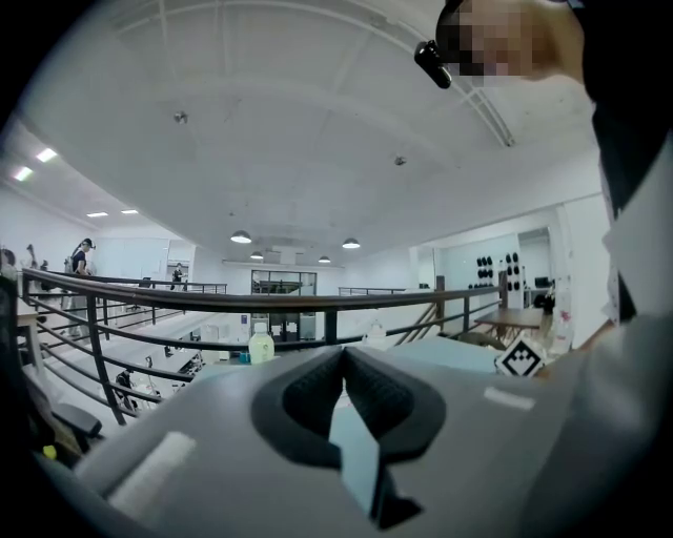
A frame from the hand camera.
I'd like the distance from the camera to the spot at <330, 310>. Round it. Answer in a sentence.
The distance from the camera to the spot at <330, 310> is 0.8 m.
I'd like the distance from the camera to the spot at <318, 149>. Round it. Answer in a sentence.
The distance from the camera to the spot at <318, 149> is 2.7 m.
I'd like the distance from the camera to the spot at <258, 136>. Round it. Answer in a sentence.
The distance from the camera to the spot at <258, 136> is 2.2 m.
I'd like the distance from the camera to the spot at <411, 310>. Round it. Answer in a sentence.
The distance from the camera to the spot at <411, 310> is 3.2 m.
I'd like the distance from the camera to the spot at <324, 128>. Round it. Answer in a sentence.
The distance from the camera to the spot at <324, 128> is 2.2 m.
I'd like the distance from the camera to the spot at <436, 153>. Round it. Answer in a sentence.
The distance from the camera to the spot at <436, 153> is 2.5 m.
